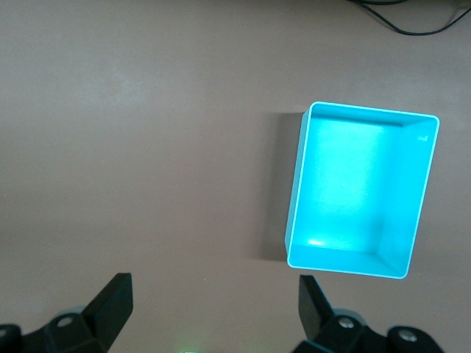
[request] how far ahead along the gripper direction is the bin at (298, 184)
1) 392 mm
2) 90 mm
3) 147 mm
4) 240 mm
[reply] 1)
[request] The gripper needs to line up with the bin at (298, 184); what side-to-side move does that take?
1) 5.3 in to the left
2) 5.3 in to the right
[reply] 2)
